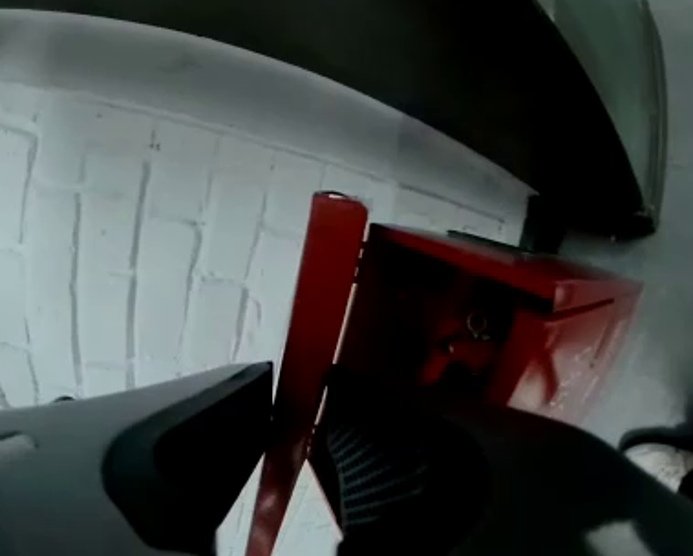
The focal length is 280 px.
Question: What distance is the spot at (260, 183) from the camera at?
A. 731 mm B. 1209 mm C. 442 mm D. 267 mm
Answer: D

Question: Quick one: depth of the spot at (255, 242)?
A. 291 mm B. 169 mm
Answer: A

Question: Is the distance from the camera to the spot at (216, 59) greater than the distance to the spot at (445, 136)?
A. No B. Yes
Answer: A

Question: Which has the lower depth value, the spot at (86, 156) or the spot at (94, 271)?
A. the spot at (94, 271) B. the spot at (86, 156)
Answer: B

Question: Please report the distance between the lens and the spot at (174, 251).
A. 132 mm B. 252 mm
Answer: B

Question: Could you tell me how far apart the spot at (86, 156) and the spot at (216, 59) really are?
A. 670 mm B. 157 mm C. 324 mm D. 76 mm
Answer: B

